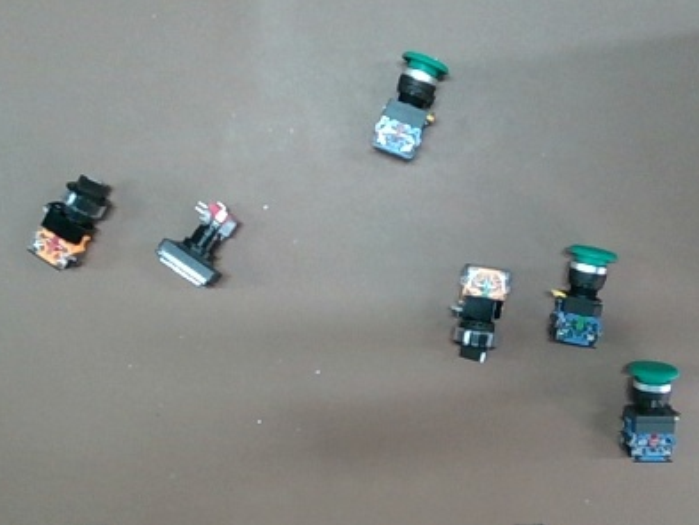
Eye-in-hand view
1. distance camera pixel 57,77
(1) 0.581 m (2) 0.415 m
1
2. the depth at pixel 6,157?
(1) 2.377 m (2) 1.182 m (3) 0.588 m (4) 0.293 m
3
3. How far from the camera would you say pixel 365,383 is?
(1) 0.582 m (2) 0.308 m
1
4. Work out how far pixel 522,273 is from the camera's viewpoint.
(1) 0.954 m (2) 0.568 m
2
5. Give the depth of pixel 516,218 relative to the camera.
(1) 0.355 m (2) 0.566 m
2
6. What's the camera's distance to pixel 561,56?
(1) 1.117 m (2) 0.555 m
2
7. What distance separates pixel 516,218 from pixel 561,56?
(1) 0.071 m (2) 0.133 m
2
